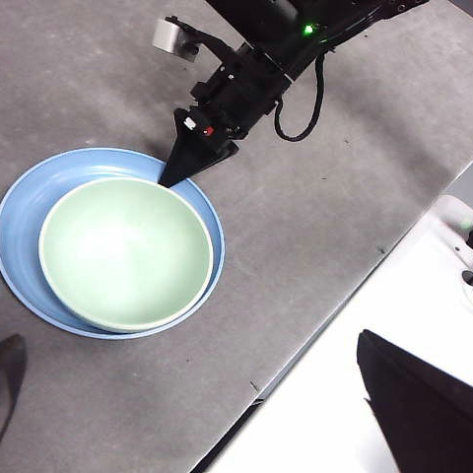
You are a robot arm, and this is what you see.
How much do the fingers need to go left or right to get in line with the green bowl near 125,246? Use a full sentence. The left/right displacement of the green bowl near 125,246 relative to the tool tip is 0.064 m left.
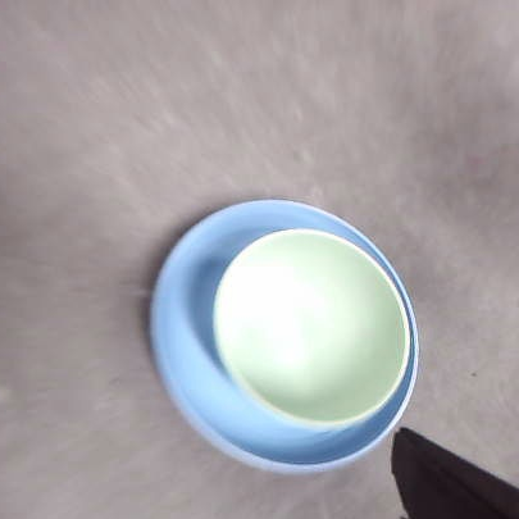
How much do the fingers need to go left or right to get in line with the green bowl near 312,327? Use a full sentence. The left/right displacement of the green bowl near 312,327 relative to the tool tip is 0.100 m right.
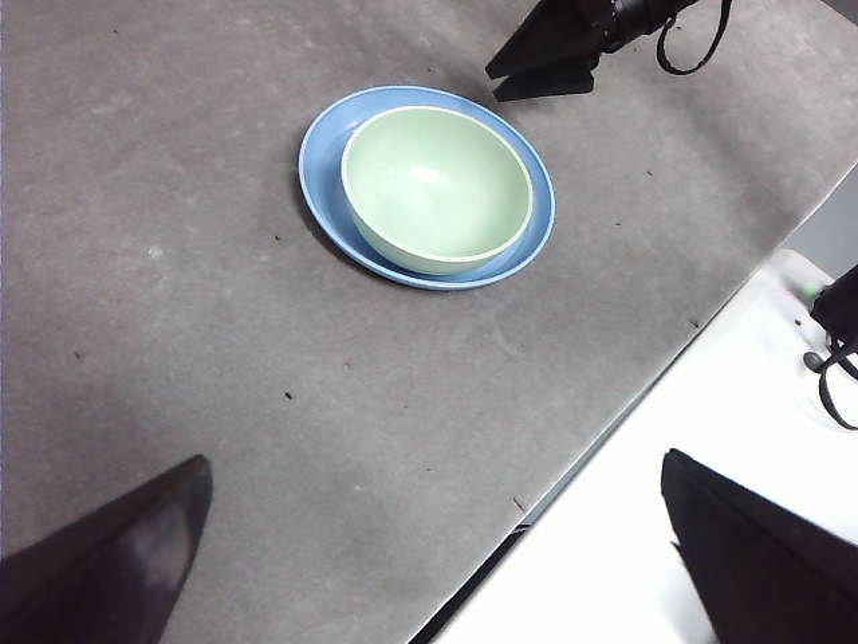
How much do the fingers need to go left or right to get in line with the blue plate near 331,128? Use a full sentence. The left/right displacement of the blue plate near 331,128 relative to the tool tip is 0.085 m left.
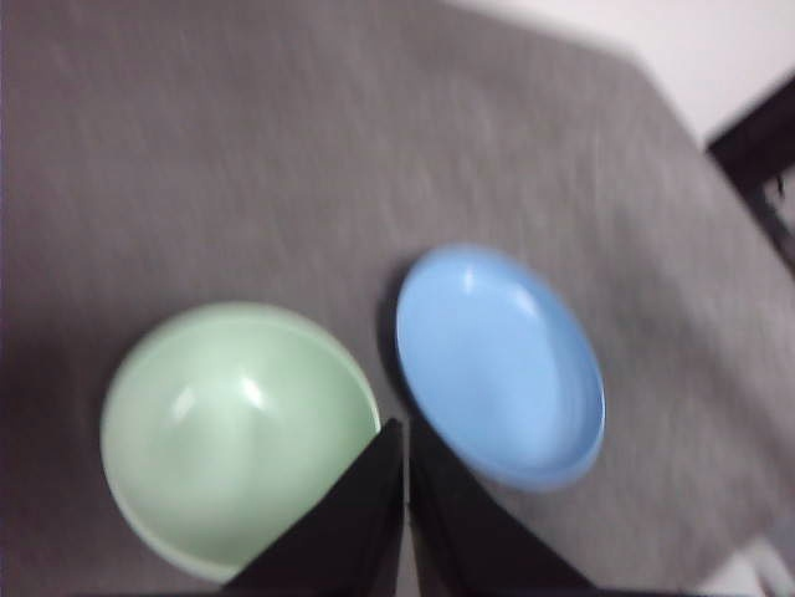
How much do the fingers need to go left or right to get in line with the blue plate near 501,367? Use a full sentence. The left/right displacement of the blue plate near 501,367 relative to the tool tip is 0.078 m right.
